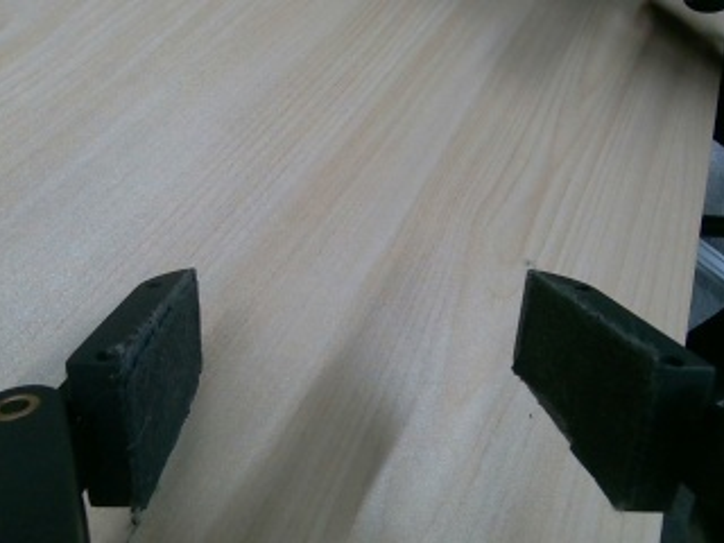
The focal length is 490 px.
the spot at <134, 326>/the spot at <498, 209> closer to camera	the spot at <134, 326>
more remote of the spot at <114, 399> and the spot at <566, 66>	the spot at <566, 66>
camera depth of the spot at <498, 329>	15.4 cm
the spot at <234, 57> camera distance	15.9 cm
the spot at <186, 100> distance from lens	14.4 cm
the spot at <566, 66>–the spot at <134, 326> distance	23.4 cm
